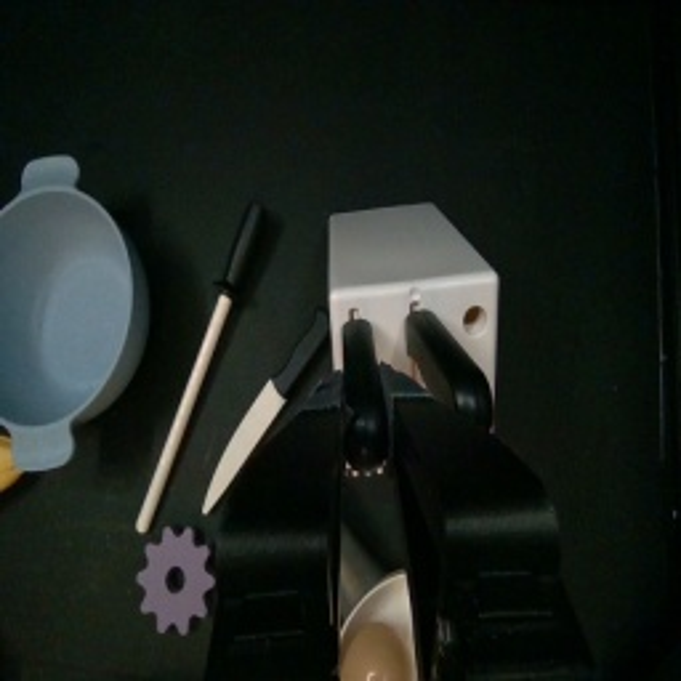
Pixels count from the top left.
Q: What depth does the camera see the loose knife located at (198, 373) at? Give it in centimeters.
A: 30.9
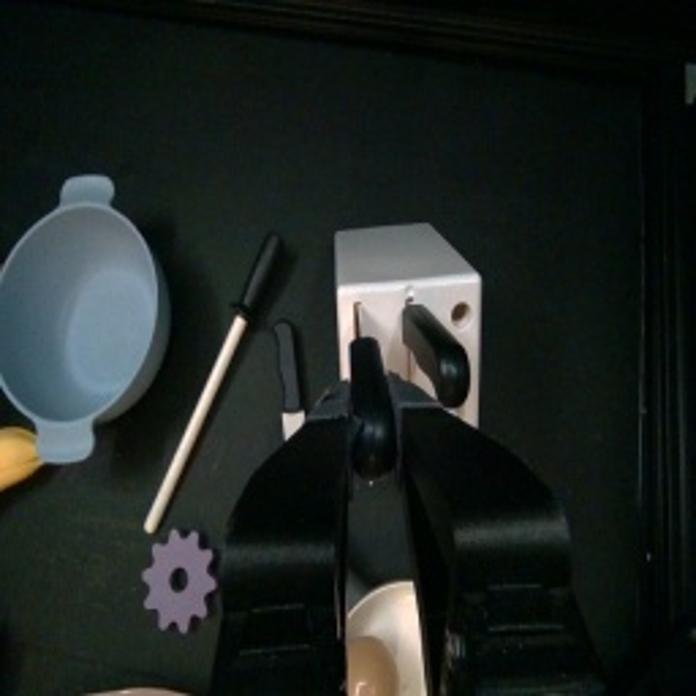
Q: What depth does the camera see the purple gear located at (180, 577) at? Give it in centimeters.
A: 32.3
